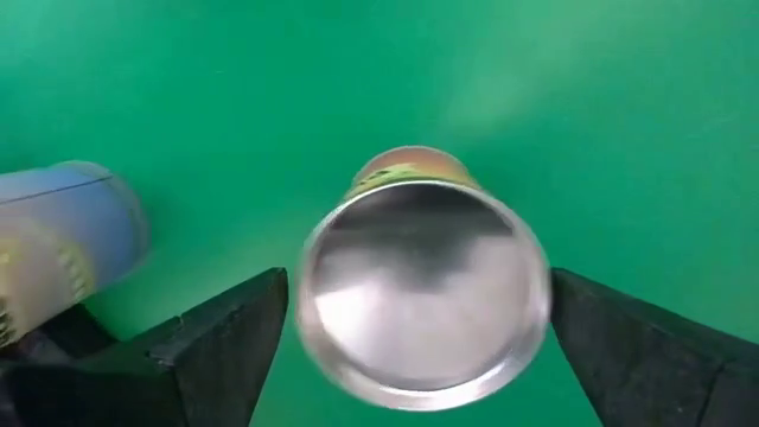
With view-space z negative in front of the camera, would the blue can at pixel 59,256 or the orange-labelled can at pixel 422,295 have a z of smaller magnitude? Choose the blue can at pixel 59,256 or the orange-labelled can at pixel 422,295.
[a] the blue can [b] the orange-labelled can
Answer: [b] the orange-labelled can
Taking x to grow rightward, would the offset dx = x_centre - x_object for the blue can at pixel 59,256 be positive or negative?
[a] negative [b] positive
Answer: [b] positive
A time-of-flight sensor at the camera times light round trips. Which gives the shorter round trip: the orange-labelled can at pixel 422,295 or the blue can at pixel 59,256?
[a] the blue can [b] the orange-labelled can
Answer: [b] the orange-labelled can
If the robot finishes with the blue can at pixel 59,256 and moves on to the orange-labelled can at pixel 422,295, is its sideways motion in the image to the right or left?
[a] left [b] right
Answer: [b] right
